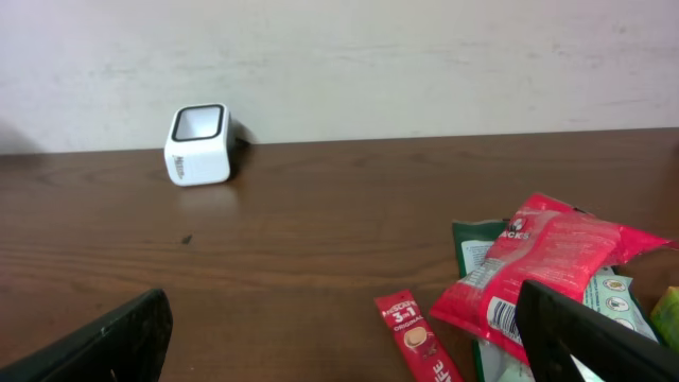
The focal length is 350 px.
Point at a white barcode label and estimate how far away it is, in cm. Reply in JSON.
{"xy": [501, 316], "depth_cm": 22.9}
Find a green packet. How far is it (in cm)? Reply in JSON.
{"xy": [474, 235], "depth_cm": 36.9}
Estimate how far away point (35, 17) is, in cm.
54.3
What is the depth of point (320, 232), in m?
0.397
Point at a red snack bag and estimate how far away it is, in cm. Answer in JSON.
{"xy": [430, 364], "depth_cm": 24.1}
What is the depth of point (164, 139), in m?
0.639
